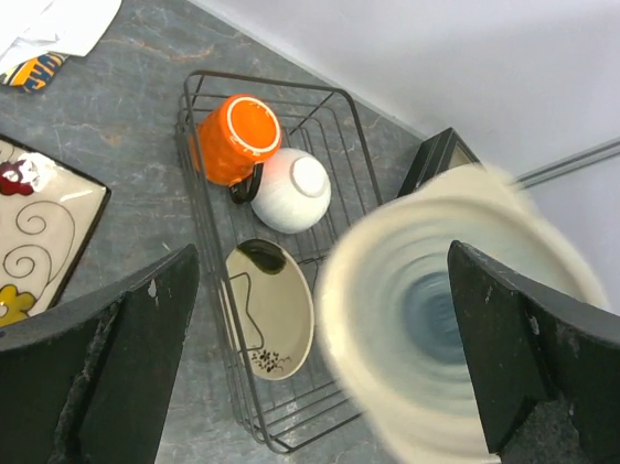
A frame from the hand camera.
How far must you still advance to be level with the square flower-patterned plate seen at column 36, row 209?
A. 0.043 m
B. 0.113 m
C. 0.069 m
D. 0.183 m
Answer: D
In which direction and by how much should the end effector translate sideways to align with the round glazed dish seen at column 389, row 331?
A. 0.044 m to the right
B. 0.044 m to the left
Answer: A
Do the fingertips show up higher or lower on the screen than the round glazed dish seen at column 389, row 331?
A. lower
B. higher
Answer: B
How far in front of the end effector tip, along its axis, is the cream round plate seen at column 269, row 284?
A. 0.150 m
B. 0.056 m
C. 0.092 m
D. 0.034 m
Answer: A
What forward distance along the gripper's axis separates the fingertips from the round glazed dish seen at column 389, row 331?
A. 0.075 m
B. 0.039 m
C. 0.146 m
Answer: B
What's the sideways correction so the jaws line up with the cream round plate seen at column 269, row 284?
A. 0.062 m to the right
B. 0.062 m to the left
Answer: B
